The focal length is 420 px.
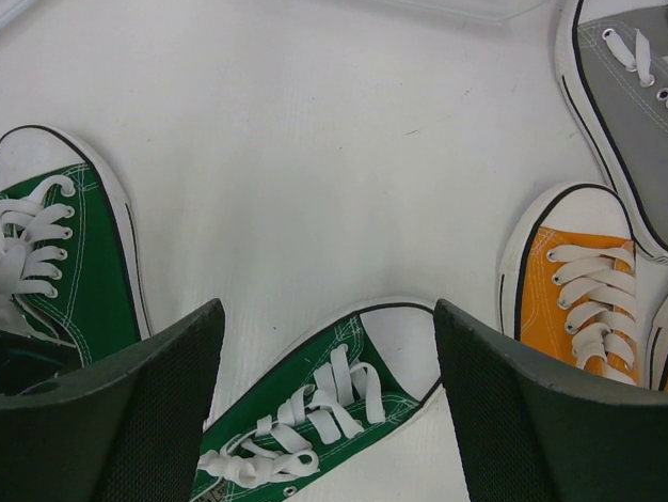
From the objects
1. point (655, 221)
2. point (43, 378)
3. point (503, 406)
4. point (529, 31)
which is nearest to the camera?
point (503, 406)

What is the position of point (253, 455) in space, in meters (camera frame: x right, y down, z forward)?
(-0.048, 0.123, 0.249)

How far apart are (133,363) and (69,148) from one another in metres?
0.319

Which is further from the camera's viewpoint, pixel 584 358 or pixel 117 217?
pixel 117 217

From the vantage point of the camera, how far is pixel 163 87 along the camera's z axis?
37.5 cm

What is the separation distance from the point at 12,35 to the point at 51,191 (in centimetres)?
20.2

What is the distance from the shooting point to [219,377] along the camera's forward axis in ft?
1.057

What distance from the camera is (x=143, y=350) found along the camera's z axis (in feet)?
0.319

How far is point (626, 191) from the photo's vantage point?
0.319m

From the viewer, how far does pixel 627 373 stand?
9.91 inches

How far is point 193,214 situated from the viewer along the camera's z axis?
35.0cm

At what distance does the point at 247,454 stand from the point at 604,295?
25.0 centimetres

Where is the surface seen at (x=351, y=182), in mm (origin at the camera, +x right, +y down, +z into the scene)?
(15, -58, 351)

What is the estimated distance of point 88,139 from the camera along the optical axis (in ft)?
1.205

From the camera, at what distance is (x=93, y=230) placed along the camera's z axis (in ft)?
1.025

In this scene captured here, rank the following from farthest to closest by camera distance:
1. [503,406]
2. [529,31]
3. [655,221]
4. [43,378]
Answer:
1. [529,31]
2. [655,221]
3. [43,378]
4. [503,406]

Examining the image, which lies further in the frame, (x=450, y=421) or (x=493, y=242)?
(x=493, y=242)

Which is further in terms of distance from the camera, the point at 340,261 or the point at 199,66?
the point at 199,66

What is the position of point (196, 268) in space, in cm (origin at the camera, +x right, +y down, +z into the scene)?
(-11.2, 1.4, 34.0)

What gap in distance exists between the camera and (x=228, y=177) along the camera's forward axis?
35.5cm

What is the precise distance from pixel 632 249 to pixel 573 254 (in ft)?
0.147

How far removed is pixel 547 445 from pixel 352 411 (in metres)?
0.207

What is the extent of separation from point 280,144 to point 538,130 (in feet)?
0.726
